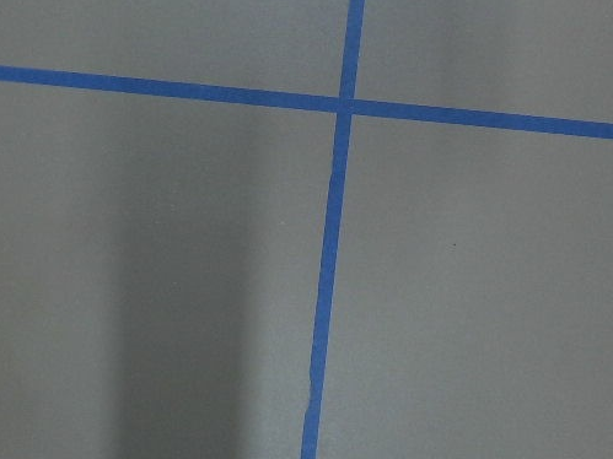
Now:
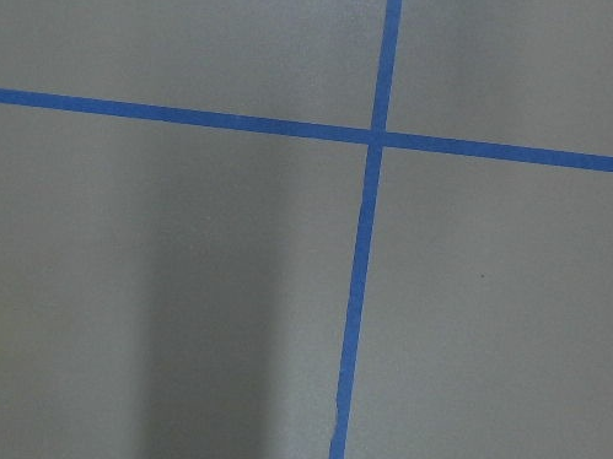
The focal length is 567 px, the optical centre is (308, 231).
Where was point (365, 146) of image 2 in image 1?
[333, 115]
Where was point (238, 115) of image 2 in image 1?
[203, 85]
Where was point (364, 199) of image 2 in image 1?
[334, 169]
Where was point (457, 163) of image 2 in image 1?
[428, 130]
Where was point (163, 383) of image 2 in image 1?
[133, 362]
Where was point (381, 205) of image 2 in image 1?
[351, 175]
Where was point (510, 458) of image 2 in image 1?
[485, 426]
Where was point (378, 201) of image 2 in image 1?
[349, 171]
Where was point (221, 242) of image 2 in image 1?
[188, 216]
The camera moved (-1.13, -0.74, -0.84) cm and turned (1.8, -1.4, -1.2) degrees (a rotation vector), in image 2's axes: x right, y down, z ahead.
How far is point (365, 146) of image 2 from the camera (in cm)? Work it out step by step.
Same point in image 1: (333, 115)
Lens distortion: small
With the camera's turn undone = (333, 115) rotated by (-1.8, 1.4, 1.2) degrees = (349, 134)
Disparity in x = 349 - 365 = -16 px
Pixels from centre = 349 - 308 = 41 px
Depth = (focal length * move right - pixels from centre * move ahead) / disparity = (567 * (-1.13) - 41 * (-0.84)) / (-16) = (-640.71 - (-34.44)) / (-16) = -606.27 / (-16) = 37.9 cm
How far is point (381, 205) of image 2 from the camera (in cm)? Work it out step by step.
Same point in image 1: (351, 175)
Lens distortion: small
With the camera's turn undone = (351, 175) rotated by (-1.8, 1.4, 1.2) degrees = (366, 194)
Disparity in x = 366 - 381 = -15 px
Pixels from centre = 366 - 308 = 58 px
Depth = (focal length * move right - pixels from centre * move ahead) / disparity = (567 * (-1.13) - 58 * (-0.84)) / (-15) = (-640.71 - (-48.72)) / (-15) = -591.99 / (-15) = 39.5 cm
